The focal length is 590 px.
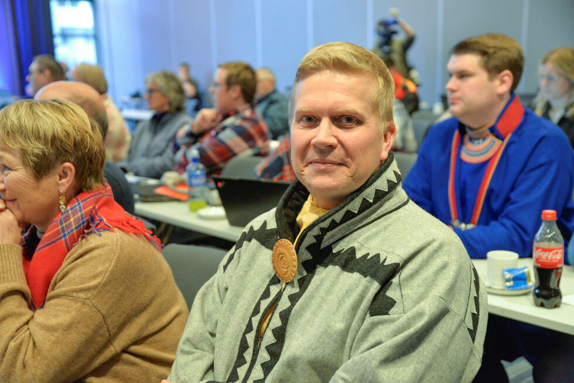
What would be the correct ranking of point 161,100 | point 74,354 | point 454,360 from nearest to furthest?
point 454,360 < point 74,354 < point 161,100

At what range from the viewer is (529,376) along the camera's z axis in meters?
2.63

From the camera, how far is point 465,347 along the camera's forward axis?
1.07 metres

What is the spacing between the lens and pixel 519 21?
6.62 metres

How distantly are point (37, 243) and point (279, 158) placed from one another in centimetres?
168

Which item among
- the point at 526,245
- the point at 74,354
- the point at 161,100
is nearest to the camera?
the point at 74,354

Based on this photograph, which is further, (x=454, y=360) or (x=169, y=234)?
(x=169, y=234)

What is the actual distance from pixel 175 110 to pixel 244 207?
2649mm

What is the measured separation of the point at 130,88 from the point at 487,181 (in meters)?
11.3

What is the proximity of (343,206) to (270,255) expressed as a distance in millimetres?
226

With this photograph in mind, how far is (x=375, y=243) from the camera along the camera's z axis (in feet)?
3.80

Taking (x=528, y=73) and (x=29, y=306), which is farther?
(x=528, y=73)

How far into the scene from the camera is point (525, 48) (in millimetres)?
6688

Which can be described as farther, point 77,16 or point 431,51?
point 77,16

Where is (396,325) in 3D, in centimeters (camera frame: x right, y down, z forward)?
(19, 23, 103)

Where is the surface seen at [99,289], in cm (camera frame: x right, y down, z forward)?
(-42, 22, 133)

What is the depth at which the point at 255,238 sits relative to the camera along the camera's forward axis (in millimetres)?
1380

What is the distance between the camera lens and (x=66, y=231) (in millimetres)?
1427

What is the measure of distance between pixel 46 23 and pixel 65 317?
7725 mm

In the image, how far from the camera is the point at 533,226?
209cm

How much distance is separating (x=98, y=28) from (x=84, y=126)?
12.0 meters

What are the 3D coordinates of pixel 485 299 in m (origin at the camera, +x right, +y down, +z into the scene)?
(0.40, 0.22, 1.18)

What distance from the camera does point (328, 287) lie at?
3.81 ft
